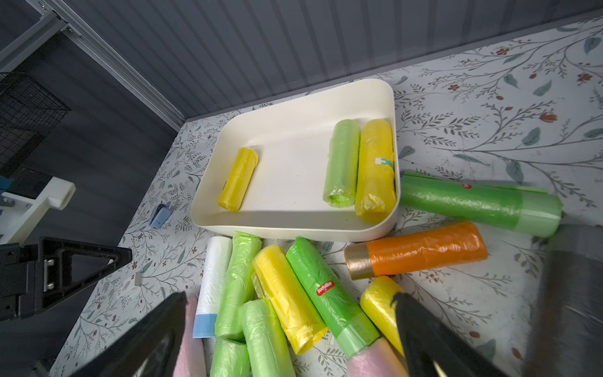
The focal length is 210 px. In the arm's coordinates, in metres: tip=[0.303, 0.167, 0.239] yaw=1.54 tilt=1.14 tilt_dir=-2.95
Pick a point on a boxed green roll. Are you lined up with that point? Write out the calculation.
Boxed green roll: pixel (355, 331)
Spot straight below the gripper: (364, 331)
Error right in the picture ~ -0.010 m
Error up in the picture ~ 0.000 m
Picture right, in the arm's axes = (cos(yaw), sin(yaw)) = (cos(1.54), sin(1.54)) = (0.031, 1.000)
Picture up, in the arm's axes = (-sin(yaw), cos(yaw)) = (-1.000, 0.031)
Move = error right * picture right + error up * picture up = -0.010 * (0.031, 1.000) + 0.000 * (-1.000, 0.031) = (0.000, -0.010) m
New position = tip + move = (0.303, 0.167) + (0.000, -0.010) = (0.303, 0.157) m
Length of the move = sqrt(0.000**2 + (-0.010)**2) = 0.010 m
Lined up (within 0.02 m)? 0.010 < 0.02, so yes
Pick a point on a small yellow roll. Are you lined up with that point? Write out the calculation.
Small yellow roll: pixel (246, 160)
Spot straight below the gripper: (364, 331)
Error right in the picture ~ -0.193 m
Error up in the picture ~ 0.291 m
Picture right, in the arm's axes = (cos(yaw), sin(yaw)) = (cos(1.54), sin(1.54)) = (0.031, 1.000)
Picture up, in the arm's axes = (-sin(yaw), cos(yaw)) = (-1.000, 0.031)
Move = error right * picture right + error up * picture up = -0.193 * (0.031, 1.000) + 0.291 * (-1.000, 0.031) = (-0.297, -0.184) m
New position = tip + move = (0.303, 0.167) + (-0.297, -0.184) = (0.006, -0.017) m
Length of the move = sqrt((-0.297)**2 + (-0.184)**2) = 0.349 m
Lined up (within 0.02 m)? 0.349 >= 0.02, so no
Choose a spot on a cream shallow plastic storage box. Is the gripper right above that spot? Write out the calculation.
Cream shallow plastic storage box: pixel (287, 130)
Spot straight below the gripper: (364, 331)
Error right in the picture ~ -0.106 m
Error up in the picture ~ 0.364 m
Picture right, in the arm's axes = (cos(yaw), sin(yaw)) = (cos(1.54), sin(1.54)) = (0.031, 1.000)
Picture up, in the arm's axes = (-sin(yaw), cos(yaw)) = (-1.000, 0.031)
Move = error right * picture right + error up * picture up = -0.106 * (0.031, 1.000) + 0.364 * (-1.000, 0.031) = (-0.367, -0.095) m
New position = tip + move = (0.303, 0.167) + (-0.367, -0.095) = (-0.064, 0.072) m
Length of the move = sqrt((-0.367)**2 + (-0.095)**2) = 0.379 m
Lined up (within 0.02 m)? 0.379 >= 0.02, so no
